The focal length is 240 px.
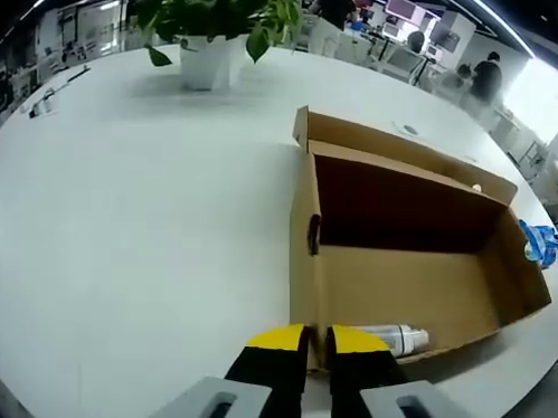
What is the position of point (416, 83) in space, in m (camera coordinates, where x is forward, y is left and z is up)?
(2.668, -1.923, 1.897)

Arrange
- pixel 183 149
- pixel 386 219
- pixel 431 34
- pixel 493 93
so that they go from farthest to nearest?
pixel 431 34 → pixel 493 93 → pixel 183 149 → pixel 386 219

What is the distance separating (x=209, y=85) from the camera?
44.1 centimetres

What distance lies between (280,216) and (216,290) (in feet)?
0.347

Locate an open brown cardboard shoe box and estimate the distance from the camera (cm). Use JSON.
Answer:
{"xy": [397, 262], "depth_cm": 23.2}

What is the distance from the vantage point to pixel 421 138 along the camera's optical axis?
1.546 feet

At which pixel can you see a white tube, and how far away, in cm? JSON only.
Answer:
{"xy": [394, 340], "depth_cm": 15.0}

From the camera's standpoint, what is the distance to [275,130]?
0.371 m

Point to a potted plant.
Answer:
(218, 10)

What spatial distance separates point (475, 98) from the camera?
6.848 ft

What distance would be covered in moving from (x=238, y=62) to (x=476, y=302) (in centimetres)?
62.2

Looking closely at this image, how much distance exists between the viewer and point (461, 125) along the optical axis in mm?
675

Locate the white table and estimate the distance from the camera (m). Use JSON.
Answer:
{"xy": [117, 217], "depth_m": 0.225}

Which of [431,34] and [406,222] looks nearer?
[406,222]

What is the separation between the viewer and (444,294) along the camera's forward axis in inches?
8.23

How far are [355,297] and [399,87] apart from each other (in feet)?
2.966

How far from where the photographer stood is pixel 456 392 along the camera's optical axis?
0.132 metres

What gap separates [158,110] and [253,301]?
1.267 ft

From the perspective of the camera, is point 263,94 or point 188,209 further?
point 263,94

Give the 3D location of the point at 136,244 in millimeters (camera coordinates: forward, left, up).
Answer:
(209, 148, -34)

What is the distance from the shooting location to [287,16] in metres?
0.364
